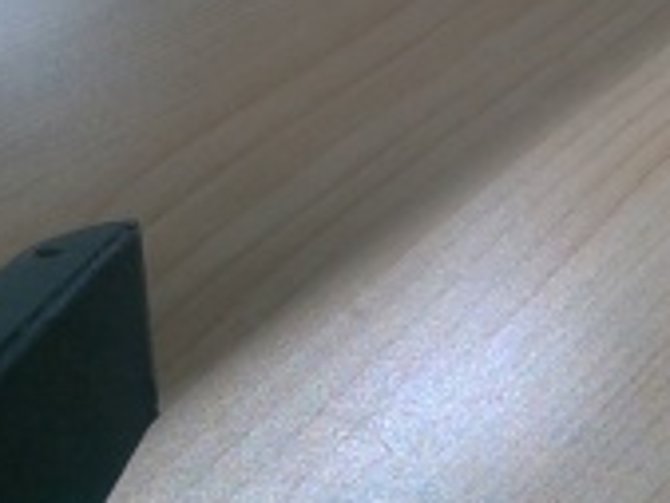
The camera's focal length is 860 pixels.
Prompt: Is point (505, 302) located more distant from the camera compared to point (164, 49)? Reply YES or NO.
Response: NO.

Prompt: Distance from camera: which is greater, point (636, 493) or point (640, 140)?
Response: Point (640, 140).

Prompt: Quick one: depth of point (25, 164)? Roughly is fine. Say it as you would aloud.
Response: Eighteen centimetres.

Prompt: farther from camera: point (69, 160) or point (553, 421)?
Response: Point (69, 160).

